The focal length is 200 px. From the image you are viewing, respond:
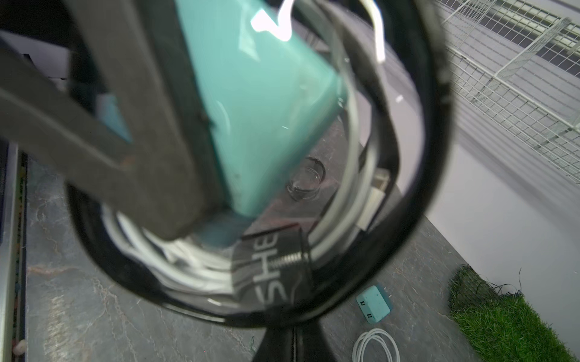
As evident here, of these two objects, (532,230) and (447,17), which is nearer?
(532,230)

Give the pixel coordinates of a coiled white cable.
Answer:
(188,269)

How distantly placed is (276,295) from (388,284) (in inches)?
16.58

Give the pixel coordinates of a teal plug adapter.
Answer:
(260, 103)

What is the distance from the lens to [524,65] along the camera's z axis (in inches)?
14.73

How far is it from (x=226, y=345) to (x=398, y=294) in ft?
1.030

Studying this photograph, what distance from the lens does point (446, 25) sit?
44.6 centimetres

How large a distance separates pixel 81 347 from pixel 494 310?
621 millimetres

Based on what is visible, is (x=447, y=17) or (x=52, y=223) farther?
(x=447, y=17)

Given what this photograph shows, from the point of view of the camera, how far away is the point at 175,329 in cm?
25.3

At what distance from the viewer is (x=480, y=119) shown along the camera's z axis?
44.2 centimetres

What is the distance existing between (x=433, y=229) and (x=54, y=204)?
755 mm

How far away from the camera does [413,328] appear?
0.355 m

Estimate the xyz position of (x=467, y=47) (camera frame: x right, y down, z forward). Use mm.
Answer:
(375, -255, 430)

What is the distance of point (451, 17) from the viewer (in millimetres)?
437

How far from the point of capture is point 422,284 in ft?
1.366

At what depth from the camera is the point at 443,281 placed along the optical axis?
1.446 ft

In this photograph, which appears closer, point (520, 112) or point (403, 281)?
point (520, 112)

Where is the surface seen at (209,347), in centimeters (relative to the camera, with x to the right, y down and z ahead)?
(-10.2, 20.0, 25.4)
